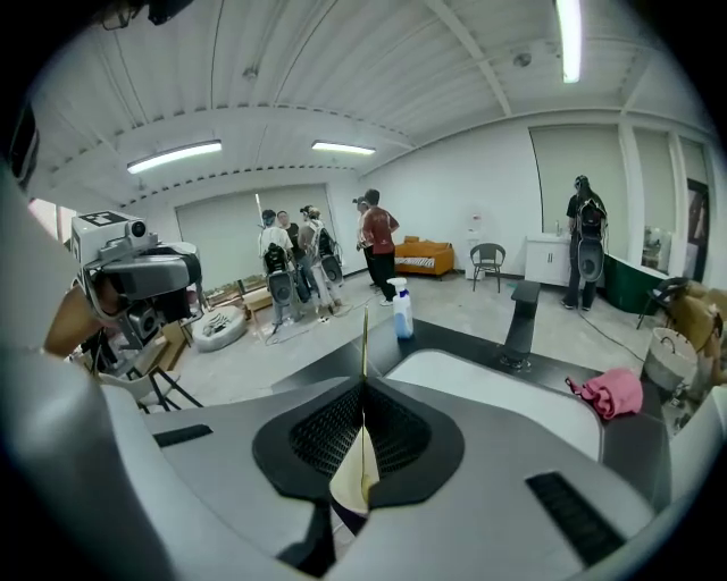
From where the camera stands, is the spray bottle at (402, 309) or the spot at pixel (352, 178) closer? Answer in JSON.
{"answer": "spray bottle at (402, 309)"}

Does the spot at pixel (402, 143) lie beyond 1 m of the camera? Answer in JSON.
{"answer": true}

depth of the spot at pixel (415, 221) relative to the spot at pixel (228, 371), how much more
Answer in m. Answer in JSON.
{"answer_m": 2.01}

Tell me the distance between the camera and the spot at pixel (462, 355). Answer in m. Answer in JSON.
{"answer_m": 0.37}

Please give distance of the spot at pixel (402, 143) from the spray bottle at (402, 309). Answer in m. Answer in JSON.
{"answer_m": 3.45}

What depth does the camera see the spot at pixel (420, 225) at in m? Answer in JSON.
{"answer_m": 3.40}

